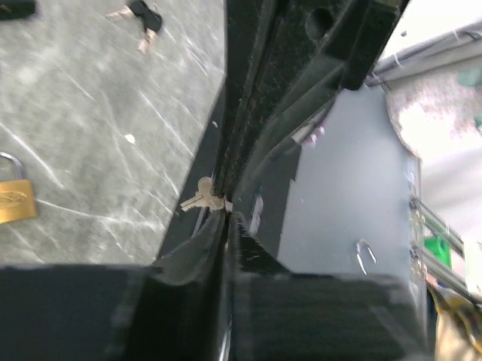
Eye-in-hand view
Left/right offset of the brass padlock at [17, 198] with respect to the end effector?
left by 16.7 centimetres
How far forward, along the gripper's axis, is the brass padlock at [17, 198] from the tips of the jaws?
5.0 centimetres
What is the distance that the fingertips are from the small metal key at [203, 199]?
1.7 centimetres
